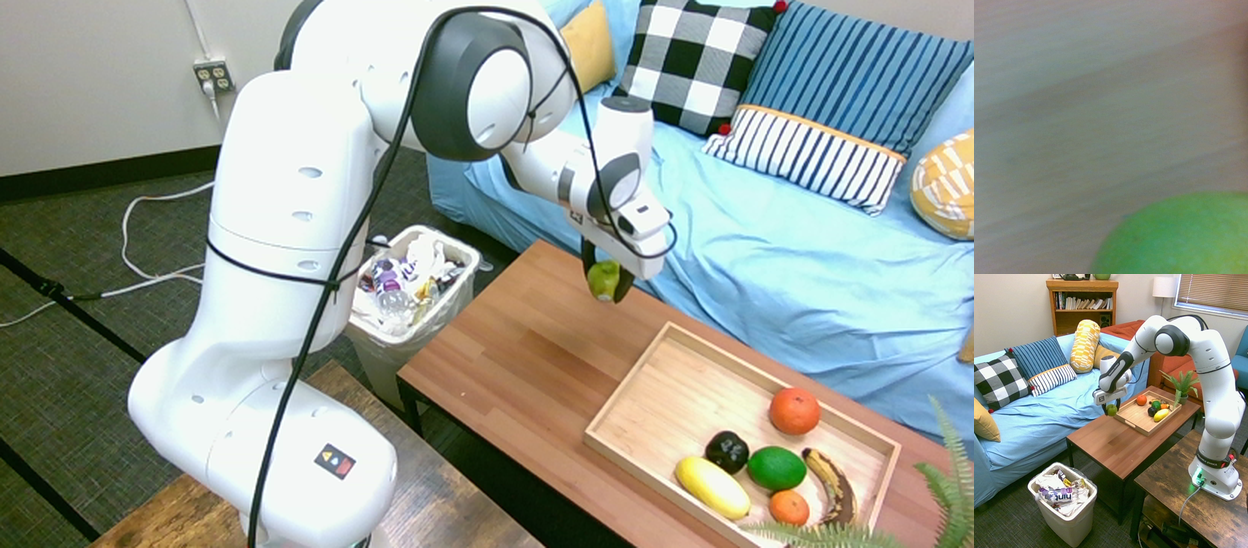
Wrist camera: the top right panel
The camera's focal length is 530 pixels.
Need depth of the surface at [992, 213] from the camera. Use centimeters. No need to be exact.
Maybe 25 centimeters.
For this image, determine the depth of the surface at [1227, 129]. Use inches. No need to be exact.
The depth is 10 inches.
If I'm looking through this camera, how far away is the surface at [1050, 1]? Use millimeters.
It's 247 millimeters away.
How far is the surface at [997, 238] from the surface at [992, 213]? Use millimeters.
Estimated: 12 millimeters.
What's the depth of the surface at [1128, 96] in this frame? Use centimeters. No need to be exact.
About 25 centimeters from the camera.
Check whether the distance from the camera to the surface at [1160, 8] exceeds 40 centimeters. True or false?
false
